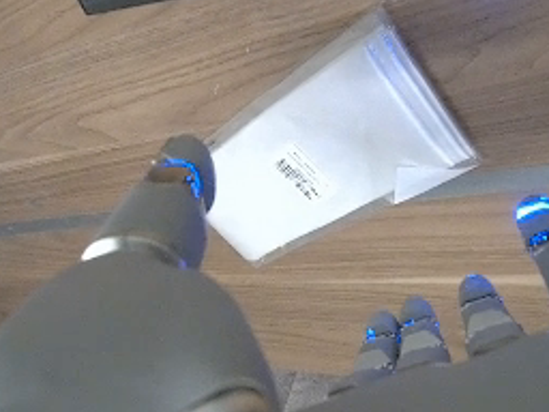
Distance of the spot at pixel column 324, row 249 relative to the spot at pixel column 181, row 65?
A) 309 mm
B) 502 mm
C) 818 mm
D) 190 mm

D)

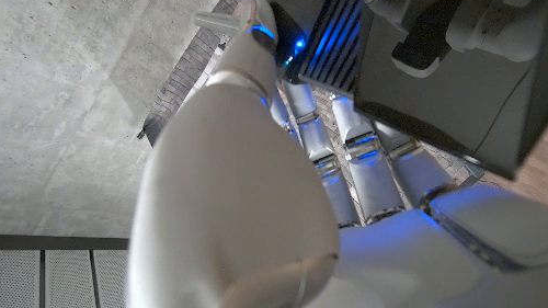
Distance of the spot at pixel column 36, row 120 relative to the spot at pixel column 106, row 13?
A) 470 mm
B) 769 mm

A)

